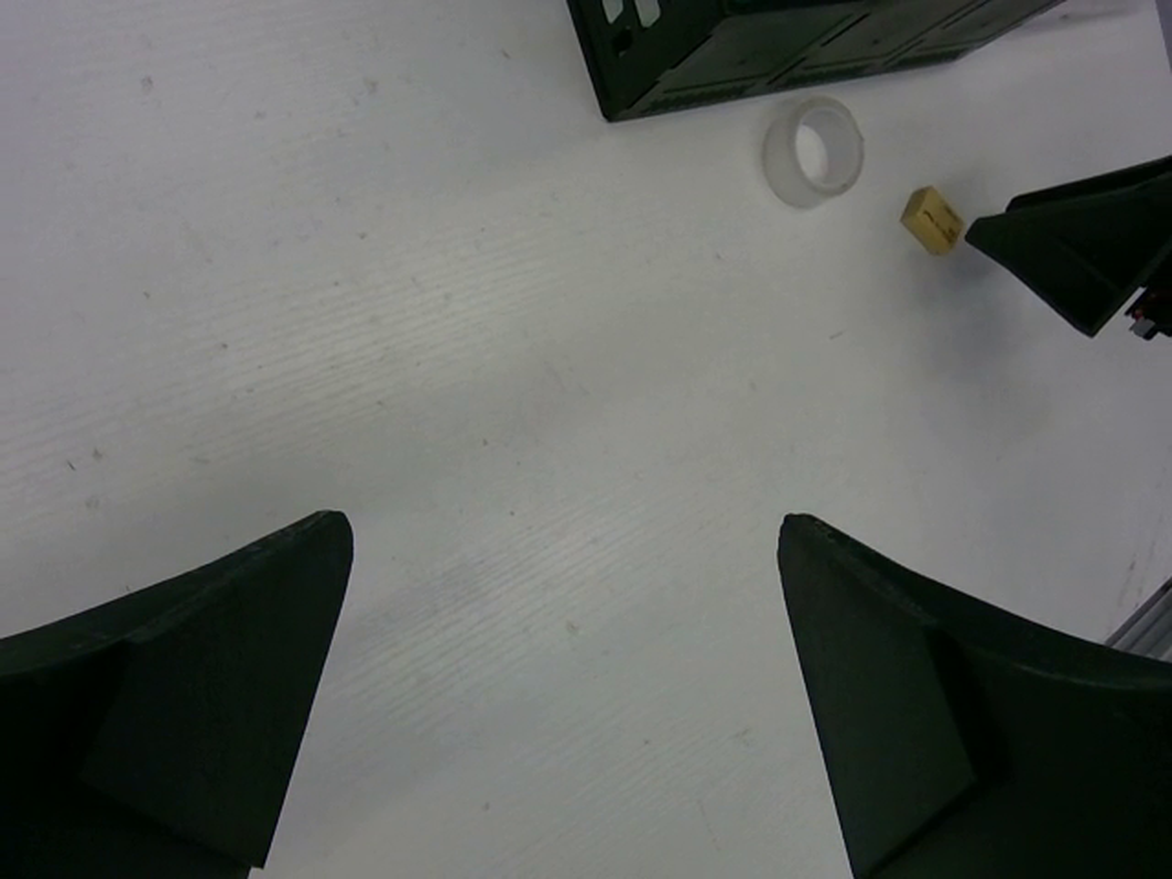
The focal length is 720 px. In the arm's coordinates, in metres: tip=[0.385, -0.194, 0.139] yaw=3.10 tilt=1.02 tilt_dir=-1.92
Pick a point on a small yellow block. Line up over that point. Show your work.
Small yellow block: at (929, 218)
Going straight down, the gripper lands at: (415, 511)
Offset right in the picture ≈ 0.274 m
Offset up in the picture ≈ 0.157 m
Picture right, in the arm's axes = (cos(yaw), sin(yaw)) = (cos(3.10), sin(3.10)) = (-0.999, 0.042)
Picture up, in the arm's axes = (-sin(yaw), cos(yaw)) = (-0.042, -0.999)
Move = offset right × picture right + offset up × picture up = 0.274 × (-0.999, 0.042) + 0.157 × (-0.042, -0.999) = (-0.280, -0.145) m
Target = tip + move = (0.385, -0.194) + (-0.280, -0.145) = (0.105, -0.339) m
Distance to move = √((-0.280)² + (-0.145)²) = 0.315 m
Lined up already (within 0.02 m)? 0.315 ≥ 0.02, so no
